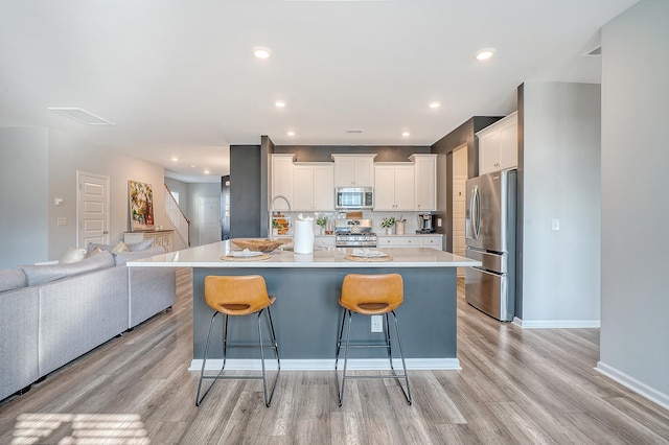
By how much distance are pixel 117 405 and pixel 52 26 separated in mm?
2784

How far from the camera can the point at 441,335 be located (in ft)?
8.18

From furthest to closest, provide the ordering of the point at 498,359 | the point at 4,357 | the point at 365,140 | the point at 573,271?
the point at 365,140, the point at 573,271, the point at 498,359, the point at 4,357

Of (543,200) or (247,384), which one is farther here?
(543,200)

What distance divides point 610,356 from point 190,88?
458 cm

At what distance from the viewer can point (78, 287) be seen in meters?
2.55

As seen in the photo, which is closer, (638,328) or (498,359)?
(638,328)

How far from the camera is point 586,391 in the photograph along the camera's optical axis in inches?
83.0

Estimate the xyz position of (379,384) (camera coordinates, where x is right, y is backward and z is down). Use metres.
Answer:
(0.33, -2.22, 1.19)

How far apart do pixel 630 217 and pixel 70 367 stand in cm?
445

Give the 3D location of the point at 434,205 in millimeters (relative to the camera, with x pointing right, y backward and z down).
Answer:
(1891, -5727, -327)

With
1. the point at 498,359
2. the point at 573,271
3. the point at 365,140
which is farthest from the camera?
the point at 365,140

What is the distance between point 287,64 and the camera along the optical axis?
284 centimetres

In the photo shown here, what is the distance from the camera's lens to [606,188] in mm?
2326

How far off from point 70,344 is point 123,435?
127cm

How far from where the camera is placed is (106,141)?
577 cm

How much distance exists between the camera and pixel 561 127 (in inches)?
130

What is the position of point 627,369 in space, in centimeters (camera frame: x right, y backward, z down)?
(210, -216, 105)

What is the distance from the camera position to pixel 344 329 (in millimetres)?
2480

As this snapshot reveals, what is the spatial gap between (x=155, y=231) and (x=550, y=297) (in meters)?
7.81

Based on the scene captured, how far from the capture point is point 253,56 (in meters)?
2.71

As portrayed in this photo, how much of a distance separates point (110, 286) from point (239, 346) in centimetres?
152

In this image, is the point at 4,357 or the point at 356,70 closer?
the point at 4,357
